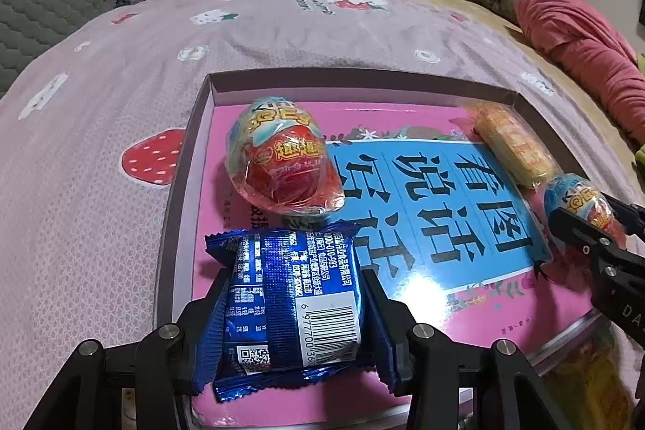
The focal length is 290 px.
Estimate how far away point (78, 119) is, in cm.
19.9
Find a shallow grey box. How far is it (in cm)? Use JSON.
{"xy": [350, 80], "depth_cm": 21.3}
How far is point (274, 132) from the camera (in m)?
0.127
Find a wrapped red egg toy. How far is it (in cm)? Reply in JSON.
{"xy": [285, 166], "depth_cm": 12.5}
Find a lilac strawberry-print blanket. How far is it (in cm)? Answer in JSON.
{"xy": [71, 184], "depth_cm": 15.5}
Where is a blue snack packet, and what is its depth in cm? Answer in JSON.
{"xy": [304, 278], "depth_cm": 10.3}
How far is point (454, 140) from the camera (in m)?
0.202
